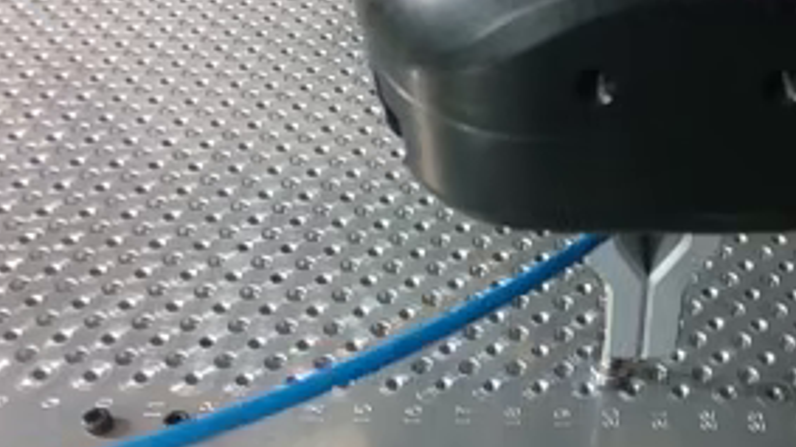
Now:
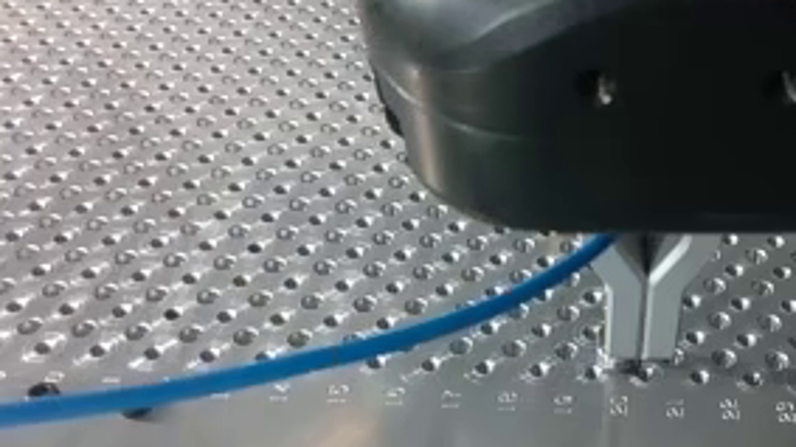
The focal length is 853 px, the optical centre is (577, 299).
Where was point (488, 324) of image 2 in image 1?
[492, 346]
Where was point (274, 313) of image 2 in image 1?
[299, 339]
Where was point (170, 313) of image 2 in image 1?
[204, 341]
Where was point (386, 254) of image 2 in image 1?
[397, 281]
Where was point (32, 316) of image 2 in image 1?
[77, 345]
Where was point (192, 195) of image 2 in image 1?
[214, 227]
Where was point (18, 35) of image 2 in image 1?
[31, 69]
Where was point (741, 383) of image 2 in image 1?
[717, 396]
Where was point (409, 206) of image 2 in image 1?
[414, 235]
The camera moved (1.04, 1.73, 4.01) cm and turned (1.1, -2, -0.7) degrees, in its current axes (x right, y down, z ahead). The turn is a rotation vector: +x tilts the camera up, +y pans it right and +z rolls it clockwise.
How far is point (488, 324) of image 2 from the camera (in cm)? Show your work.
Same point in image 1: (492, 346)
Lens distortion: small
With the camera's turn undone = (492, 346) rotated by (-1.1, 2, 0.7) degrees = (521, 361)
Disparity in y = 361 − 324 = 37 px
Pixels from centre = 361 − 299 = 62 px
Depth = (focal length × move down − pixels from centre × move ahead) ÷ disparity = (853 × 1.73 − 62 × 4.01) ÷ 37 = (1475.69 − 248.62) ÷ 37 = 1227.07 ÷ 37 = 33.2 cm
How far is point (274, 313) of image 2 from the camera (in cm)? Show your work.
Same point in image 1: (299, 339)
Lens distortion: small
With the camera's turn undone = (299, 339) rotated by (-1.1, 2, 0.7) degrees = (331, 352)
Disparity in x = 331 − 274 = 57 px
Pixels from centre = 331 − 577 = -246 px
Depth = (focal length × move right − pixels from centre × move ahead) ÷ disparity = (853 × 1.04 − (-246) × 4.01) ÷ 57 = (887.12 − (-986.46)) ÷ 57 = 1873.58 ÷ 57 = 32.9 cm
